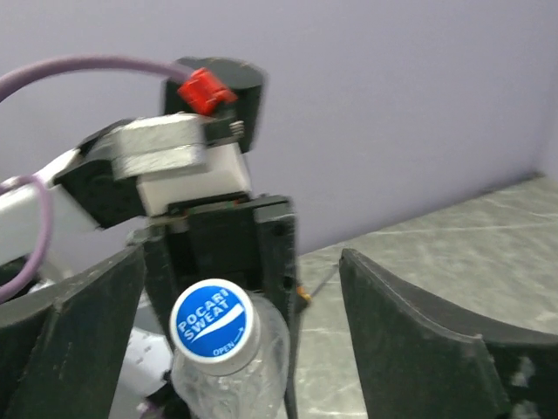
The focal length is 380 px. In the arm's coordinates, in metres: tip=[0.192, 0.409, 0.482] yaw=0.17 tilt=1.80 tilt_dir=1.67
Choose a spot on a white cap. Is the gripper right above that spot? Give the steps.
White cap: pixel (214, 320)
Going straight down, the gripper lands at: (274, 331)
Offset right in the picture: about -0.009 m
Offset up in the picture: about -0.028 m (measured parallel to the ground, though from here the point appears above the landing spot)
Picture right, in the arm's axes = (cos(yaw), sin(yaw)) = (cos(0.17), sin(0.17)) = (0.986, 0.169)
Picture up, in the arm's axes = (-sin(yaw), cos(yaw)) = (-0.169, 0.986)
Move = offset right * picture right + offset up * picture up = -0.009 * (0.986, 0.169) + (-0.028) * (-0.169, 0.986) = (-0.004, -0.029) m
Goal = tip + move = (0.192, 0.409) + (-0.004, -0.029) = (0.188, 0.380) m
Distance to move = sqrt((-0.004)^2 + (-0.029)^2) = 0.029 m
Lined up (within 0.02 m)? 0.029 >= 0.02, so no
